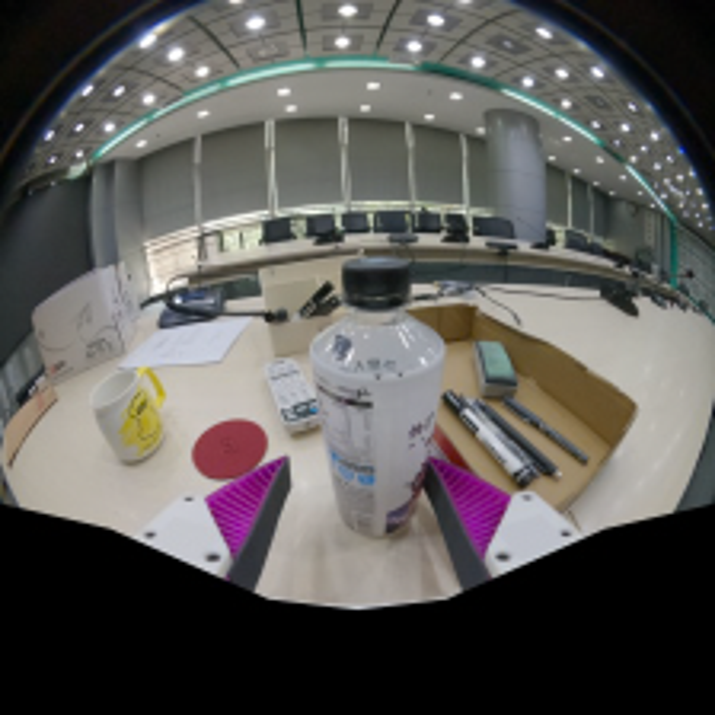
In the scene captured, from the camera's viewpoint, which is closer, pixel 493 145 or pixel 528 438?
pixel 528 438

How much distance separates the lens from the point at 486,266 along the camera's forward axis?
1817 millimetres

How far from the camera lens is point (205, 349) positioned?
19.05 inches

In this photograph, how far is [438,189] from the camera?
4.86 m

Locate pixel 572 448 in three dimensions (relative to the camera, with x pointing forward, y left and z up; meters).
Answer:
(0.216, -0.226, -0.098)

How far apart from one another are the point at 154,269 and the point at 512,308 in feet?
18.79

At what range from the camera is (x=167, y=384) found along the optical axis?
0.38 m

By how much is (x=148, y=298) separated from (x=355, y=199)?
4.30 metres

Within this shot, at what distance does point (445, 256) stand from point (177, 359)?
5.567ft

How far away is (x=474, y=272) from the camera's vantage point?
1851 millimetres

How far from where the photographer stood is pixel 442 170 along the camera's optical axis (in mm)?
4646

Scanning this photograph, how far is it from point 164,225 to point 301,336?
17.663 ft

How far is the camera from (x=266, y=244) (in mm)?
4228

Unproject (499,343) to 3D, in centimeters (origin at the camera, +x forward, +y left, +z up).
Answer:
(39.6, -21.8, 2.0)

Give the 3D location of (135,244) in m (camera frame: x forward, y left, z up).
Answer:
(3.360, 3.946, 1.974)

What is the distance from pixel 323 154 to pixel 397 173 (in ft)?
4.84

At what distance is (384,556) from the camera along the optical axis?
16.8cm

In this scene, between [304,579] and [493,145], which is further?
[493,145]

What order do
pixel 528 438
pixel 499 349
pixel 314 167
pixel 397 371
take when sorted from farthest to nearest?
pixel 314 167
pixel 499 349
pixel 528 438
pixel 397 371

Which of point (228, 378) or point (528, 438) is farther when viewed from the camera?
point (228, 378)

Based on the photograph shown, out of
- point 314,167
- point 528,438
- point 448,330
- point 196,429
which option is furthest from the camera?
point 314,167

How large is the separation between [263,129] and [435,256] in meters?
4.46

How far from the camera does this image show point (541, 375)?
0.32 metres
